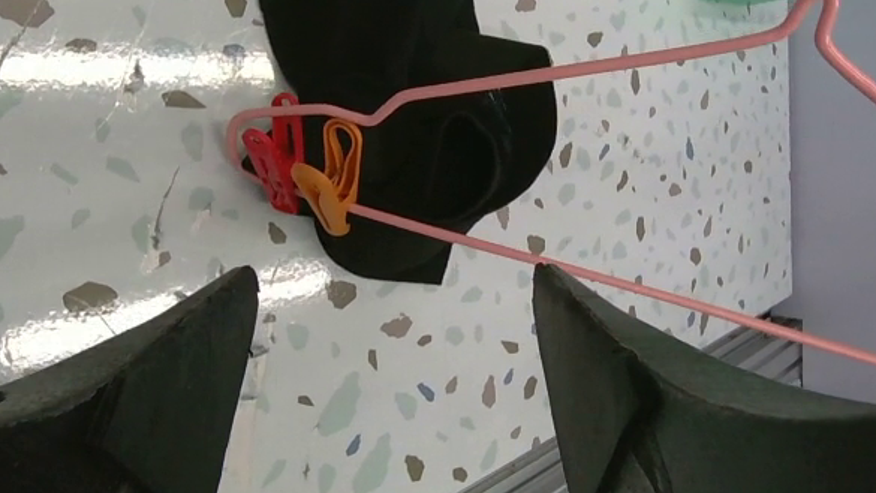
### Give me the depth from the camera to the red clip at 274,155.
234 mm

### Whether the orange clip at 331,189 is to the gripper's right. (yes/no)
no

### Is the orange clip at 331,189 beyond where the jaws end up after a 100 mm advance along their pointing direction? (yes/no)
no

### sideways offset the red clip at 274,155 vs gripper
53 mm to the left

